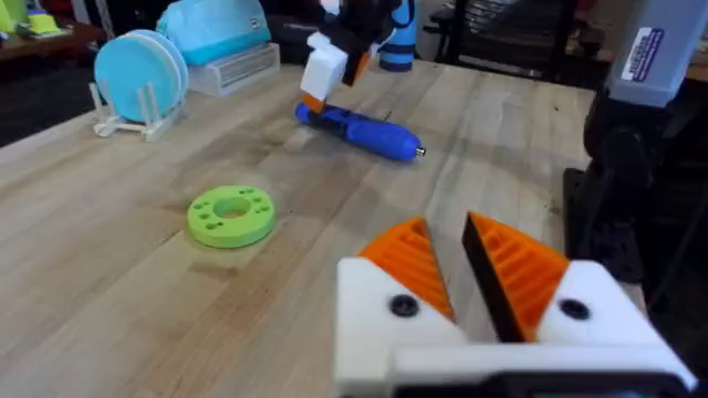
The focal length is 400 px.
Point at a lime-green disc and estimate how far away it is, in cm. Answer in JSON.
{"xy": [232, 211], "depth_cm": 44.4}
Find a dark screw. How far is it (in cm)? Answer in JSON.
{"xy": [396, 305], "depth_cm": 11.7}
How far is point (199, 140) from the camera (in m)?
0.580
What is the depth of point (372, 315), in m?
0.113
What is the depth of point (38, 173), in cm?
49.4
